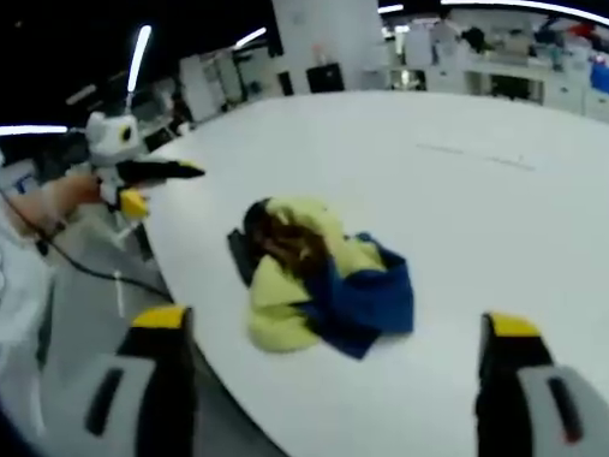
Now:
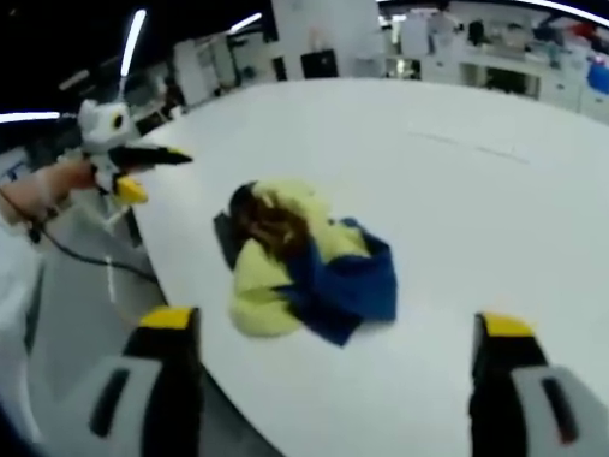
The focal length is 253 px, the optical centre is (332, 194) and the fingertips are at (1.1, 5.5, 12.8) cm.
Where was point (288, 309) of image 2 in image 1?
[306, 325]
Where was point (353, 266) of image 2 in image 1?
[370, 280]
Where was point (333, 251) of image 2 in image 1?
[350, 267]
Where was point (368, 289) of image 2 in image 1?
[385, 302]
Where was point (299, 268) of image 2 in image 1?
[317, 284]
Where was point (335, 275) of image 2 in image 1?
[352, 290]
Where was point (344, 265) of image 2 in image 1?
[361, 279]
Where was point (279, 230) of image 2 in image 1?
[294, 246]
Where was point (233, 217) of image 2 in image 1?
[247, 234]
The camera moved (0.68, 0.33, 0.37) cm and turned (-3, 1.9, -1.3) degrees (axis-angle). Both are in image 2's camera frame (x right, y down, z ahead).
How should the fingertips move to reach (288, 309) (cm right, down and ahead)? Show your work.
In image 1: (306, 325)
Lens distortion: too large to triangulate
Depth by eye ≈ 23.2 cm
Right of the camera ≈ -4.3 cm
Down from the camera ≈ 11.5 cm
Offset = (right, down, depth) - fingertips = (-4.3, 11.5, 23.2) - (1.1, 5.5, 12.8) = (-5.4, 6.0, 10.4) cm
Is that point where the fingertips would close? no
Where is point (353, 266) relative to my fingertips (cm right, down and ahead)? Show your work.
In image 1: (370, 280)
Lens distortion: small
With the camera's turn undone = (370, 280) rotated by (3, -1.9, 1.3) degrees = (359, 266)
Disparity in x = 359 - 353 = 6 px, too small to triangulate
Depth by eye ≈ 23.9 cm
Right of the camera ≈ 2.1 cm
Down from the camera ≈ 7.0 cm
Offset = (right, down, depth) - fingertips = (2.1, 7.0, 23.9) - (1.1, 5.5, 12.8) = (1.0, 1.5, 11.1) cm
Is that point where the fingertips would close? no
